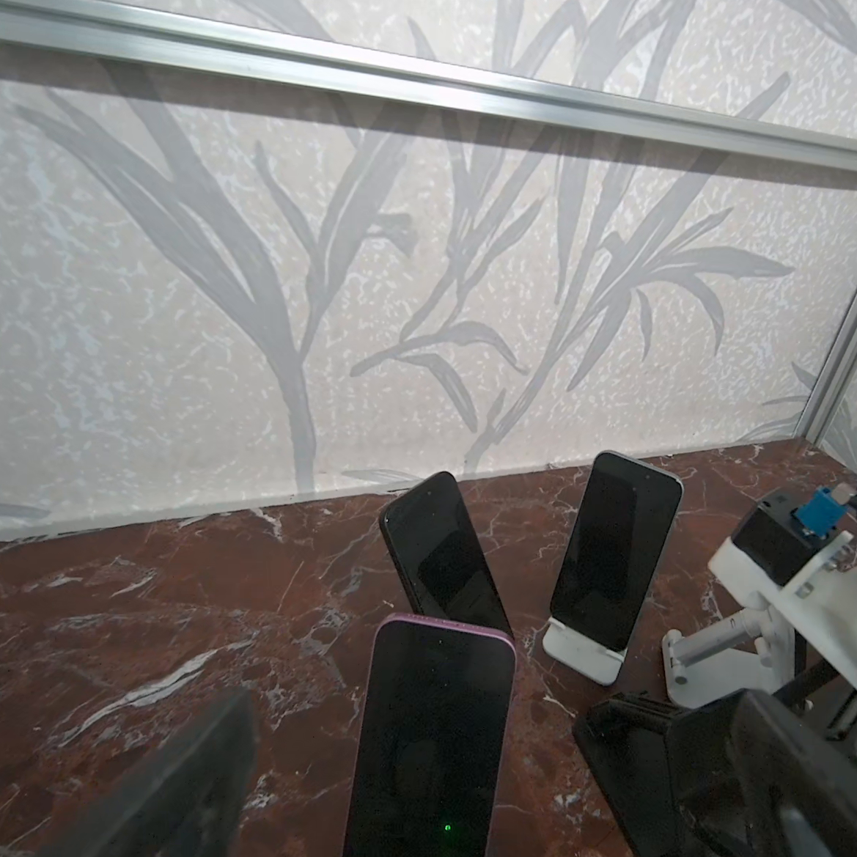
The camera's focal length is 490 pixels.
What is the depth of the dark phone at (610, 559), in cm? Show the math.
True size: about 14.4 cm
Edges: (586, 634), (643, 463)
Apparent size = sqrt((643 - 586)^2 + (634 - 463)^2) = 180 px
Distance = focal length * true size / apparent size = 490 * 14.4 / 180 = 39.2 cm
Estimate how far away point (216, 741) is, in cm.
8.3
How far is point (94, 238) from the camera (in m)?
0.408
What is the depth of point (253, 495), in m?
0.567
